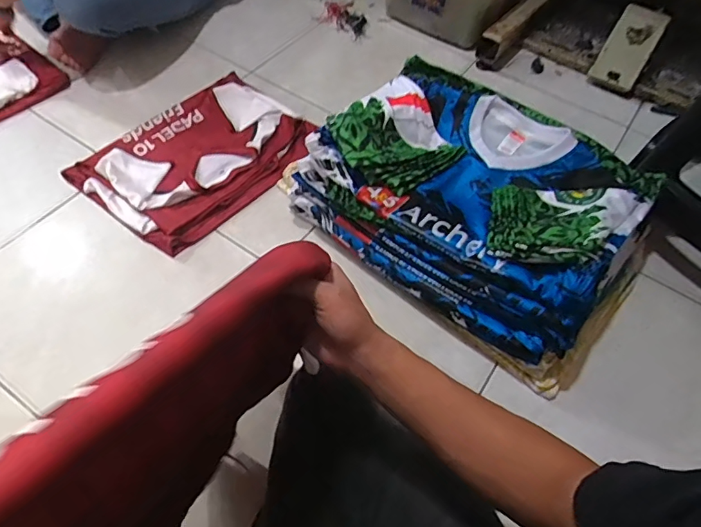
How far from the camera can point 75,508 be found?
484mm

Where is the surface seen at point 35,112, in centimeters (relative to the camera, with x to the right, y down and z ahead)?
(-63.9, -30.6, 100.9)

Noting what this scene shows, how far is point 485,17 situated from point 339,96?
0.355 metres

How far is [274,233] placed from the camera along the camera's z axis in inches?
35.43

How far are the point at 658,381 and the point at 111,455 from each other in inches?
31.32

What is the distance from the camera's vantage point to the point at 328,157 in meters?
0.781

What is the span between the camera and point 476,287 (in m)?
0.723

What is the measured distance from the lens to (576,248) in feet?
2.085

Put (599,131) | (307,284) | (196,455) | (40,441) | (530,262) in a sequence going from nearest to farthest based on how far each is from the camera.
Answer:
(40,441), (307,284), (196,455), (530,262), (599,131)

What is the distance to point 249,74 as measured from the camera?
44.26 inches

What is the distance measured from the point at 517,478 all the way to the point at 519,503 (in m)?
0.023

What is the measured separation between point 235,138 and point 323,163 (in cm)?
29.7

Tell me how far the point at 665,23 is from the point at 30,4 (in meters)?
1.284

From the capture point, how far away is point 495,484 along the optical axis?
44.8cm

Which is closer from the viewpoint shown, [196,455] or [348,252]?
[196,455]

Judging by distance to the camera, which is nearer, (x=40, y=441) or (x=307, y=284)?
(x=40, y=441)

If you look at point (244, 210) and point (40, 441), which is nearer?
point (40, 441)

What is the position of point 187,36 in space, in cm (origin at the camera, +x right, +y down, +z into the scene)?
(-39.4, -54.7, 120.4)

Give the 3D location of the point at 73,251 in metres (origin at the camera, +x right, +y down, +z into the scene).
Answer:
(-0.475, -0.021, 0.851)

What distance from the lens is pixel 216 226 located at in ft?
2.922

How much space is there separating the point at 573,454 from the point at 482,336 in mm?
296

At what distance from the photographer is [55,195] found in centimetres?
90.6

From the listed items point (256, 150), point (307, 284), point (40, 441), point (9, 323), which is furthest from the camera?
point (256, 150)
